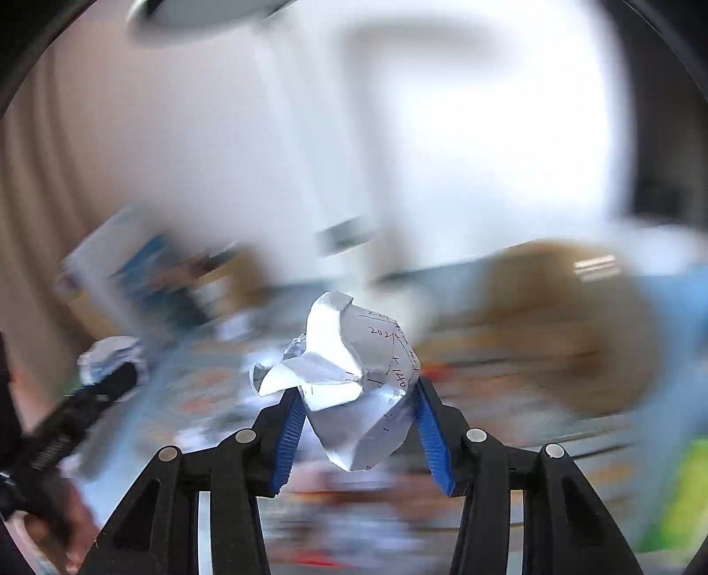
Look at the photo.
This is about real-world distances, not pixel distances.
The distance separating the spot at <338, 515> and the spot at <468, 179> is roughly 43.6 centimeters.
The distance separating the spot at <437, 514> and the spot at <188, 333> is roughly 59.8 centimeters.
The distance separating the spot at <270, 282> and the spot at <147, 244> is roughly 29.5 centimeters.
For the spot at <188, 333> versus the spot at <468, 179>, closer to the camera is the spot at <468, 179>.
